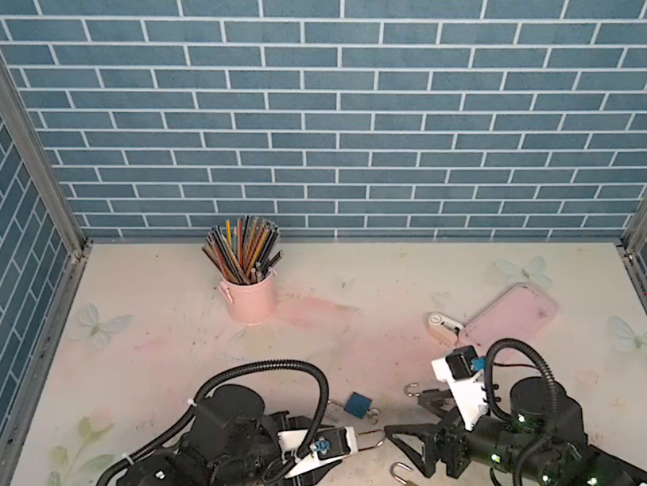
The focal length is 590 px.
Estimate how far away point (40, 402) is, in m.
0.995
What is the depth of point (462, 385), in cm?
67.9
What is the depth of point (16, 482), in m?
0.907
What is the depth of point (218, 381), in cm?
58.7
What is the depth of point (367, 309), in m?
1.125
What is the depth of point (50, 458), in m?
0.938
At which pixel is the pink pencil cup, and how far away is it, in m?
(253, 305), 1.056 m
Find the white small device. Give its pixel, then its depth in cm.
(435, 318), 107.8 cm
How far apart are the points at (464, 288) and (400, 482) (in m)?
0.426
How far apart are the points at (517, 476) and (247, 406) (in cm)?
30.2
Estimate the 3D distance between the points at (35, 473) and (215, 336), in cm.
36.1
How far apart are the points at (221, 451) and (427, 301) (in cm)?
62.8
